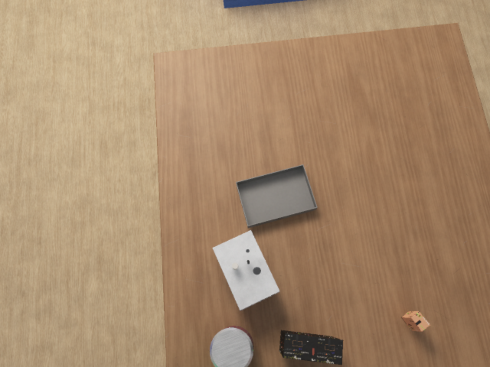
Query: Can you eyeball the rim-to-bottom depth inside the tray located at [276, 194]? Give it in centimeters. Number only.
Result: 2.0
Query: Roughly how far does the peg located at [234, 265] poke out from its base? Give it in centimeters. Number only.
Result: 2.3
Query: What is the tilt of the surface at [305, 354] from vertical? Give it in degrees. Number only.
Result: 90
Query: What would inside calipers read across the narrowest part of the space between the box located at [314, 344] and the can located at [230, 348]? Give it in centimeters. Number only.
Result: 4.9
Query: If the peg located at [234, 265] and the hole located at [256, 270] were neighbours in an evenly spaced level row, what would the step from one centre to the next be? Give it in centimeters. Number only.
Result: 4.1
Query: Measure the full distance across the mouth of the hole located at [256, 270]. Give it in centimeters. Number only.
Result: 1.5
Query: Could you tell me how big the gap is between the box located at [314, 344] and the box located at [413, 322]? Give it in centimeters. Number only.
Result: 14.3
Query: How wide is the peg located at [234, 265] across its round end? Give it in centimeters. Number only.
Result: 1.1
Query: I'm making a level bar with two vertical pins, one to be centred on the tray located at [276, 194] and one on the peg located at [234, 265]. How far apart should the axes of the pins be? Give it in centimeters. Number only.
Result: 17.3
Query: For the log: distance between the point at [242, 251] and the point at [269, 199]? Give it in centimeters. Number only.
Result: 15.0
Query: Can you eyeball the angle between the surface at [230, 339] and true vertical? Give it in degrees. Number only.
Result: 90
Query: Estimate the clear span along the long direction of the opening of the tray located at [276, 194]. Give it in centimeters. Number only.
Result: 14.5
